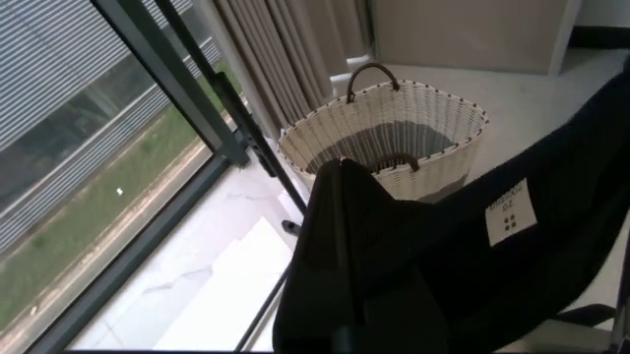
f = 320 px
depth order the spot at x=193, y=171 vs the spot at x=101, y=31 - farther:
the spot at x=193, y=171
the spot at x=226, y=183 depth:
1.48 meters
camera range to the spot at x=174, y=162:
1.37 meters
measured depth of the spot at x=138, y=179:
1.27 meters
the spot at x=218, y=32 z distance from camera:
1.14 meters
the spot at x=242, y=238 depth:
1.27 meters
